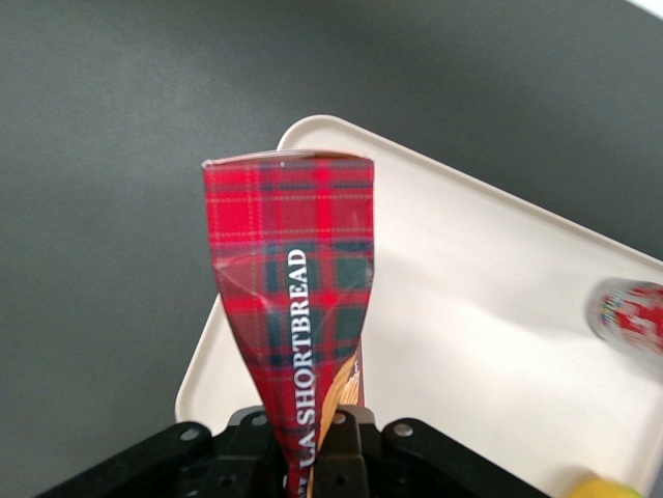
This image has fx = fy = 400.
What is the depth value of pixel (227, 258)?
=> Pixel (227, 258) sits about 9.1 centimeters away.
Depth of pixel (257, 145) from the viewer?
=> Roughly 30.8 centimeters from the viewpoint.
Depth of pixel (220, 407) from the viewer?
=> It's about 31.3 centimeters away.
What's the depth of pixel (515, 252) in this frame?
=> Its depth is about 32.8 centimeters.
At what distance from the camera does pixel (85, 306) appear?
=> About 30.3 centimeters.
